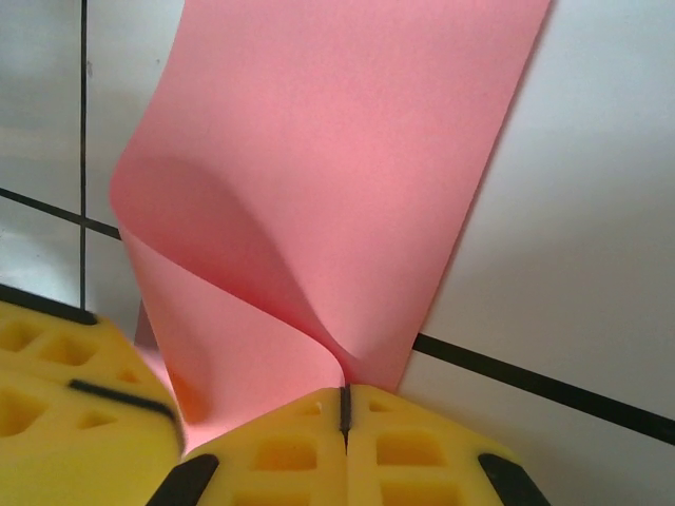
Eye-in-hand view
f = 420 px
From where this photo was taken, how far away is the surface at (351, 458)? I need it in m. 0.063 m.
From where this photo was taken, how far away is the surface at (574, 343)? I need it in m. 0.071 m.
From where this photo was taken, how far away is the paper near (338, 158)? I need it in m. 0.093 m.
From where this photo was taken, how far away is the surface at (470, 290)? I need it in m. 0.080 m.
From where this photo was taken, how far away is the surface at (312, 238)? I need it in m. 0.099 m.
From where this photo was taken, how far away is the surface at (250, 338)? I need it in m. 0.111 m.
